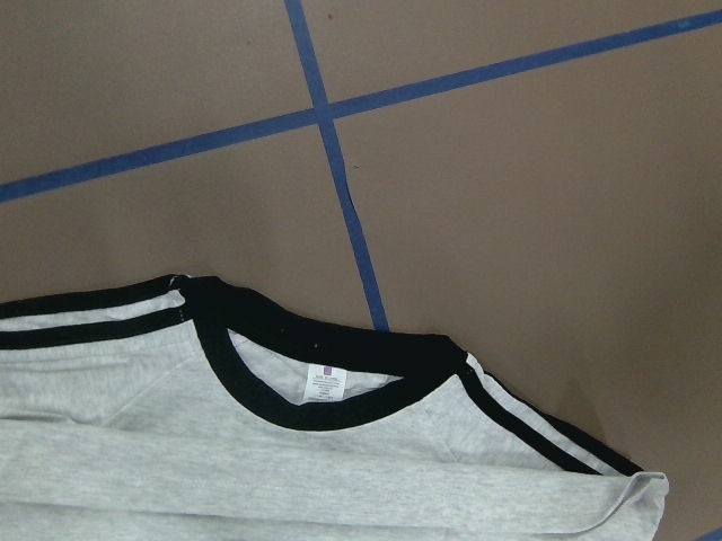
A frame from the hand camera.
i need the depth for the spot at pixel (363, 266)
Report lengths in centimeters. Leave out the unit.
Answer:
34.7
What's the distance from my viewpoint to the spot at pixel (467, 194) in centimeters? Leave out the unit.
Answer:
35.9
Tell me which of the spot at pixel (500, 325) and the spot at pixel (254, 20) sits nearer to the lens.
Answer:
spot at pixel (254, 20)
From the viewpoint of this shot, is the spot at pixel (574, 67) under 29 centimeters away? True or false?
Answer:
False.
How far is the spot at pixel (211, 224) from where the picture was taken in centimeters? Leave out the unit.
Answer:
32.4
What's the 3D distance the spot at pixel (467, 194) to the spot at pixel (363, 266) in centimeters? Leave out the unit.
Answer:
8.8
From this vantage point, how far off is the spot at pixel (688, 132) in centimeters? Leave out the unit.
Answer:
39.4
